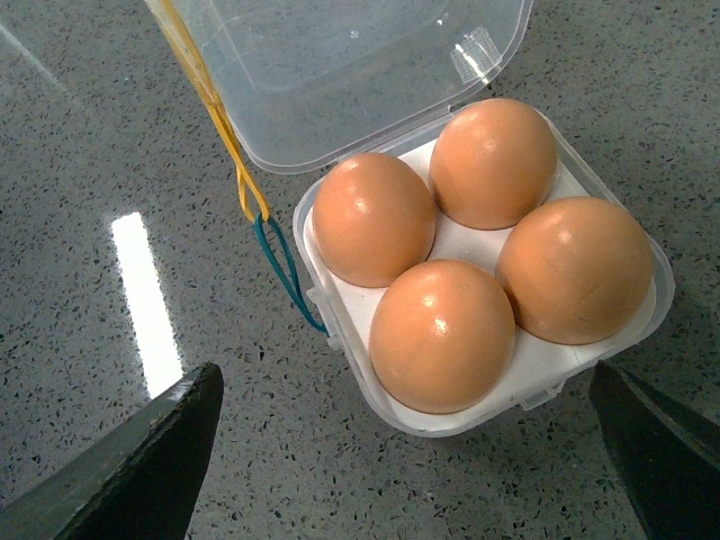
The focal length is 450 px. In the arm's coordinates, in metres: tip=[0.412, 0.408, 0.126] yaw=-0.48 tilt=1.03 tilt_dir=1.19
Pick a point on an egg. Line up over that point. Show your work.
Egg: at (442, 334)
Where the gripper would land: (405, 407)
Error right in the image ≈ 0.011 m
Error up in the image ≈ 0.015 m
Image right, in the arm's axes = (cos(yaw), sin(yaw)) = (cos(-0.48), sin(-0.48)) = (0.887, -0.462)
Image up, in the arm's axes = (-sin(yaw), cos(yaw)) = (0.462, 0.887)
Move = error right · image right + error up · image up = 0.011 · (0.887, -0.462) + 0.015 · (0.462, 0.887) = (0.017, 0.008) m
New position = tip + move = (0.412, 0.408) + (0.017, 0.008) = (0.429, 0.416) m
Distance to move = √(0.017² + 0.008²) = 0.019 m
Lined up before moving (within 0.02 m)? 0.019 < 0.02, so yes
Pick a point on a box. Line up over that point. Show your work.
Box: at (545, 371)
Where the gripper would land: (405, 407)
Error right in the image ≈ 0.041 m
Error up in the image ≈ 0.011 m
Image right, in the arm's axes = (cos(yaw), sin(yaw)) = (cos(-0.48), sin(-0.48)) = (0.887, -0.462)
Image up, in the arm's axes = (-sin(yaw), cos(yaw)) = (0.462, 0.887)
Move = error right · image right + error up · image up = 0.041 · (0.887, -0.462) + 0.011 · (0.462, 0.887) = (0.041, -0.009) m
New position = tip + move = (0.412, 0.408) + (0.041, -0.009) = (0.453, 0.399) m
Distance to move = √(0.041² + (-0.009)²) = 0.042 m
Lined up before moving (within 0.02 m)? 0.042 ≥ 0.02, so no
